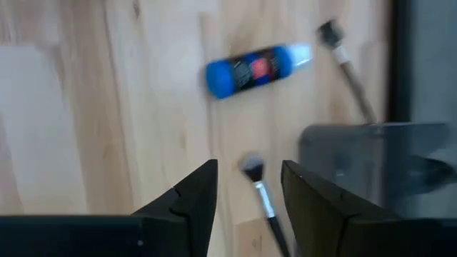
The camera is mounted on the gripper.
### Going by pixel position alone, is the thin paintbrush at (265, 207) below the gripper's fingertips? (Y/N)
Y.

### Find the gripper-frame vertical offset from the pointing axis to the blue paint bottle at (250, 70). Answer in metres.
Move the gripper 0.033 m up.

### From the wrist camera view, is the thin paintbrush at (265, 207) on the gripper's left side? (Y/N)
N.

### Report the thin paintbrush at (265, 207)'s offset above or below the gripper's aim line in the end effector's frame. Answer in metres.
Move the gripper 0.118 m down.

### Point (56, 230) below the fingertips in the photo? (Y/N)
Y.

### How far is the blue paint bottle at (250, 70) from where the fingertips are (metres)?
0.114 m away.

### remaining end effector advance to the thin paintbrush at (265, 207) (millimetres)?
It's 117 mm.

